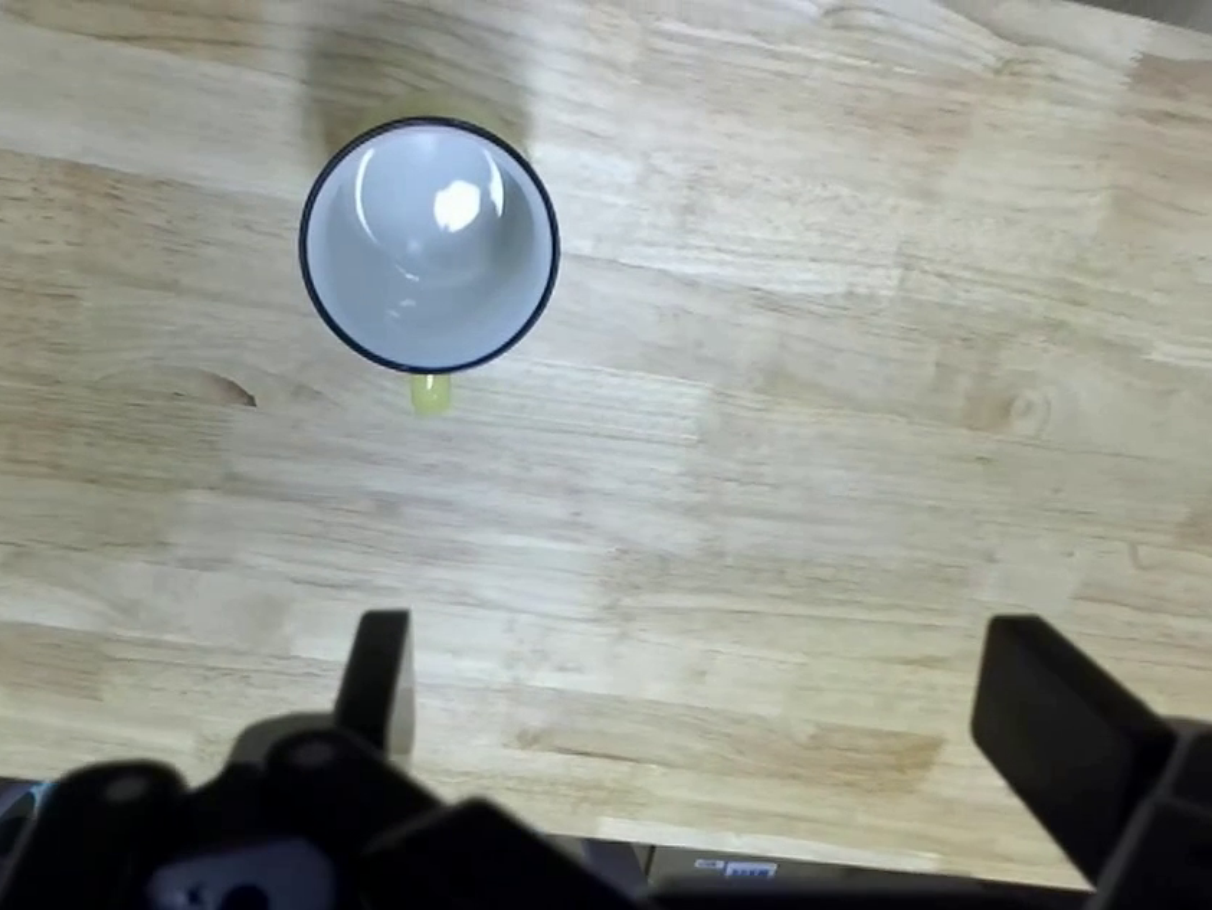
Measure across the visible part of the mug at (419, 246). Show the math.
Real span ≈ 9.7 cm
Endpoints: (298, 246), (559, 246)
Span in the image = 559 − 298 = 261 px
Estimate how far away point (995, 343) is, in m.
0.516
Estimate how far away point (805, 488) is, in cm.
55.6
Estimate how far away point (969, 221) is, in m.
0.483
